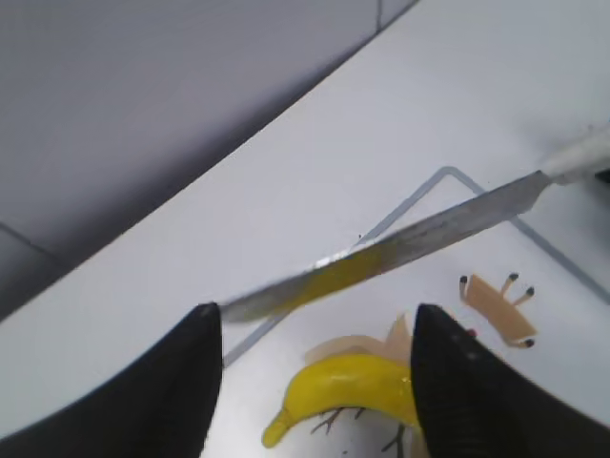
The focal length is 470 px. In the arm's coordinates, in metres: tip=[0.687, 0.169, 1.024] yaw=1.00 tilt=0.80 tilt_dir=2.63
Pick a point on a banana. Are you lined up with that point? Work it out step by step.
Banana: at (354, 390)
Spot straight below the gripper: (328, 403)
Offset right in the picture ≈ 0.017 m
Offset up in the picture ≈ 0.007 m
Picture right, in the arm's axes = (cos(yaw), sin(yaw)) = (cos(1.00), sin(1.00)) = (0.540, 0.841)
Picture up, in the arm's axes = (-sin(yaw), cos(yaw)) = (-0.841, 0.540)
Move = offset right × picture right + offset up × picture up = 0.017 × (0.540, 0.841) + 0.007 × (-0.841, 0.540) = (0.003, 0.018) m
Target = tip + move = (0.687, 0.169) + (0.003, 0.018) = (0.690, 0.187) m
Length of the move = √(0.003² + 0.018²) = 0.018 m
Lined up (within 0.02 m)? 0.018 < 0.02, so yes
